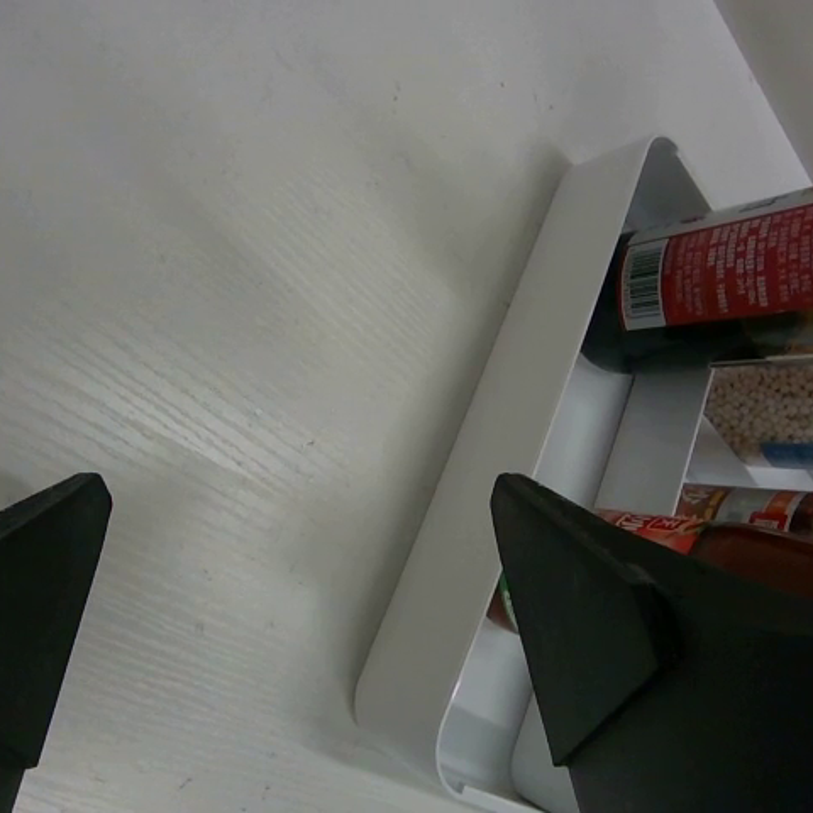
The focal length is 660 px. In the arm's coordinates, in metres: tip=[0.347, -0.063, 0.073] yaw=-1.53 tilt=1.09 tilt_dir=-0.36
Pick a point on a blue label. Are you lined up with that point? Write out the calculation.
Blue label: pixel (791, 456)
Where the gripper would land if lowered straight down: (185, 484)
Offset right in the image ≈ 0.270 m
Offset up in the image ≈ 0.008 m
Image right, in the arm's axes = (cos(yaw), sin(yaw)) = (cos(-1.53), sin(-1.53)) = (0.041, -0.999)
Image up, in the arm's axes = (-sin(yaw), cos(yaw)) = (0.999, 0.041)
Move = offset right * image right + offset up * image up = 0.270 * (0.041, -0.999) + 0.008 * (0.999, 0.041) = (0.019, -0.269) m
Goal = tip + move = (0.347, -0.063) + (0.019, -0.269) = (0.366, -0.332) m
Distance to move = sqrt(0.019^2 + (-0.269)^2) = 0.270 m
Lined up (within 0.02 m)? 0.270 >= 0.02, so no
